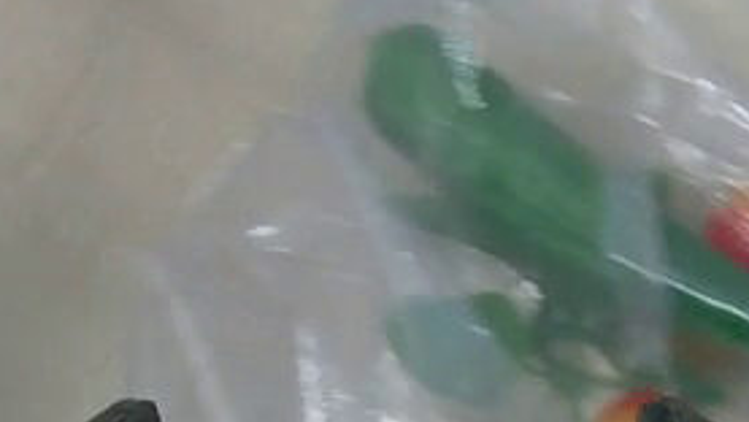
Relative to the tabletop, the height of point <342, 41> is 0 mm.
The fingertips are 114 mm off the tabletop.
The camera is 248 mm above the tabletop.
